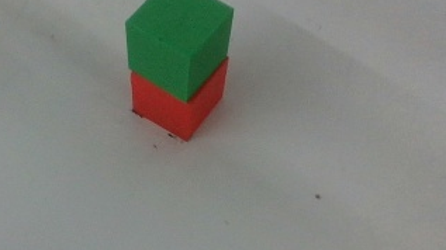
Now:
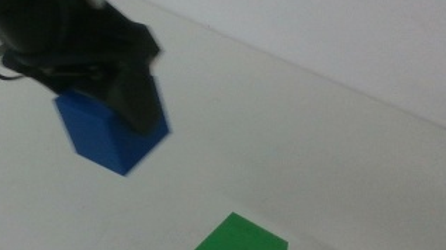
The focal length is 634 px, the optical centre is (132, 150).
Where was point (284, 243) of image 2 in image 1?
[229, 11]
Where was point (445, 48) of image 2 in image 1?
out of view
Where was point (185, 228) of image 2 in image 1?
out of view
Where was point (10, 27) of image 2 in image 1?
moved
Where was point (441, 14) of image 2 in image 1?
out of view
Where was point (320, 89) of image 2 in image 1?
out of view
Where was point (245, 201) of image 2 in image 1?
out of view
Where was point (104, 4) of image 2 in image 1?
moved
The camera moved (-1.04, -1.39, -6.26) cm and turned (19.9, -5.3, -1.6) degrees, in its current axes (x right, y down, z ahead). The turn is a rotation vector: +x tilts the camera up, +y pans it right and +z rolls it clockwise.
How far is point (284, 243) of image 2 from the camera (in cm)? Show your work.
In image 1: (229, 11)
Lens distortion: small
Corrected for the turn = (229, 11) rotated by (-19.9, 5.3, 1.6) degrees = (290, 237)
Shift in x = 290 - 284 = 6 px, too small to triangulate
Depth by eye ≈ 46.0 cm
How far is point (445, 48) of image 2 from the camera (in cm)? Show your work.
In image 1: out of view, so can't triangulate
Depth by eye ≈ 64.0 cm
